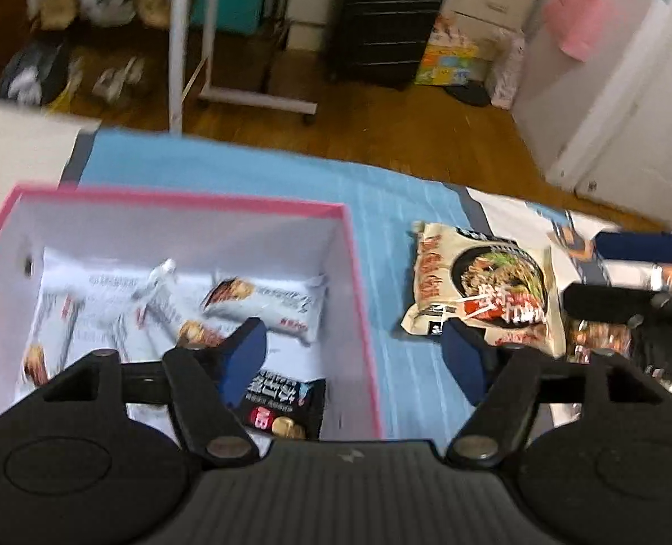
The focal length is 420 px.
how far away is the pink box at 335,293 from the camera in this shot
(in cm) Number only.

33.3

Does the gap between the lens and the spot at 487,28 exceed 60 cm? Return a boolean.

true

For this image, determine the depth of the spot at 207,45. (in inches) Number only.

40.5

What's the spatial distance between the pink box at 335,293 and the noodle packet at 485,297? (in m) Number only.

0.164

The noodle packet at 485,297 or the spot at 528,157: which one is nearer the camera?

noodle packet at 485,297

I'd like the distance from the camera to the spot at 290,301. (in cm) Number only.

36.4

